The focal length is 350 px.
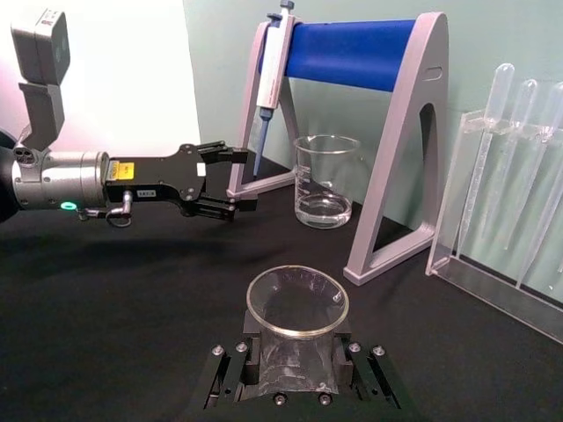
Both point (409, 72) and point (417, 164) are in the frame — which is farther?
point (417, 164)

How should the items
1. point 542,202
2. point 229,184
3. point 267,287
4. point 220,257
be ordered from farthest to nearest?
point 229,184
point 220,257
point 542,202
point 267,287

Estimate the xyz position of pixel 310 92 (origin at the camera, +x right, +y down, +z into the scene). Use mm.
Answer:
(54, -209, 608)

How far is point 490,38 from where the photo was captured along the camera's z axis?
1.160ft

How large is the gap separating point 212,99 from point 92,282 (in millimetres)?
664

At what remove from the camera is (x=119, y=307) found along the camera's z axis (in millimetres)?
358

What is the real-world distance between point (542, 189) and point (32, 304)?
0.540 meters

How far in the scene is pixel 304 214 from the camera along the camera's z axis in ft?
1.655

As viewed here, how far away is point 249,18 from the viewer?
0.691 meters

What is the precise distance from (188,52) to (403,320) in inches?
36.01

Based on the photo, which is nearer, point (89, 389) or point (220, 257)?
point (89, 389)

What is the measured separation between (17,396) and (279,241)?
306mm

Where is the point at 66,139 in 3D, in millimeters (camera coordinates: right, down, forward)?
(-559, -189, 902)

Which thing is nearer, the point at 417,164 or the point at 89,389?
the point at 89,389

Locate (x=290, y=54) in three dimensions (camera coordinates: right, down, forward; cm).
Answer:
(1.5, -21.1, 46.5)

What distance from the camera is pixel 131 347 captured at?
31.1 cm

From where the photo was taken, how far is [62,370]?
0.290 meters

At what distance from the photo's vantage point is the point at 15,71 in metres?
0.791

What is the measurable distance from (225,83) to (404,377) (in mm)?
759

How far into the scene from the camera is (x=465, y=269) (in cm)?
40.2

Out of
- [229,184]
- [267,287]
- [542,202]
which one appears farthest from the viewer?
[229,184]

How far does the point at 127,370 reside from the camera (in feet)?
0.951

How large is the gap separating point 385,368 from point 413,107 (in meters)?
0.272
